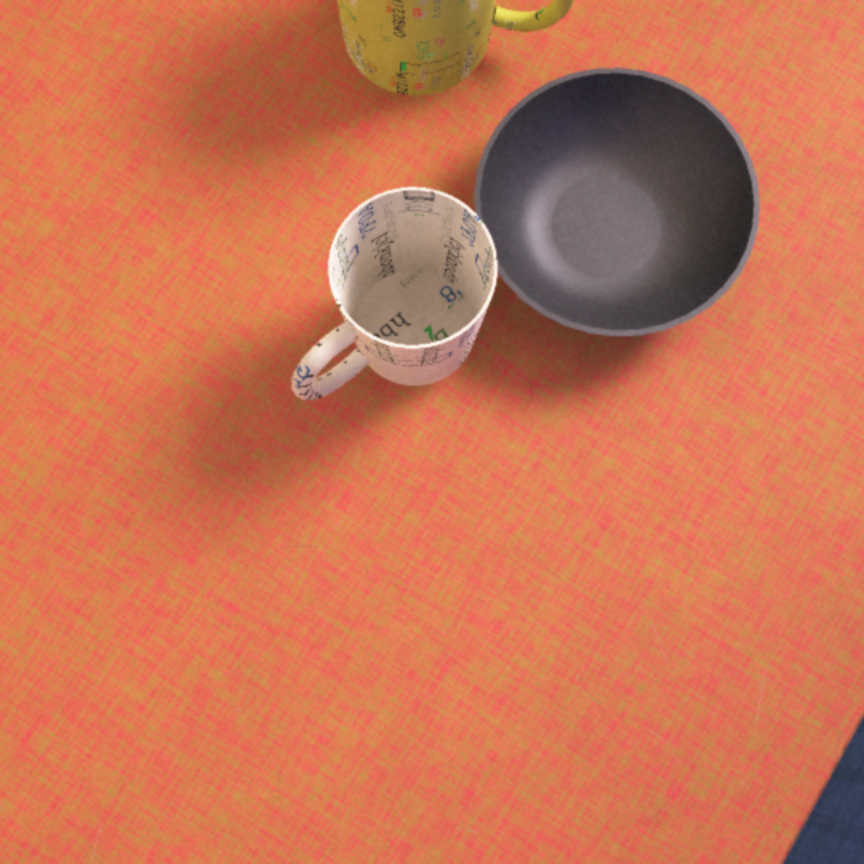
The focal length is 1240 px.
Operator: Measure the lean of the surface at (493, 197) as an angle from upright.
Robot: 32 deg.
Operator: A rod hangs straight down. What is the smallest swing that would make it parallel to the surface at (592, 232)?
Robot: 90 deg.
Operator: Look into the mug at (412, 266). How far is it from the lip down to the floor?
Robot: 3.7in.
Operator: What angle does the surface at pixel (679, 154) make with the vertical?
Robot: 46 deg.
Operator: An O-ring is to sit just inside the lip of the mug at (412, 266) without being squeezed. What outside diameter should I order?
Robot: 2.9in.
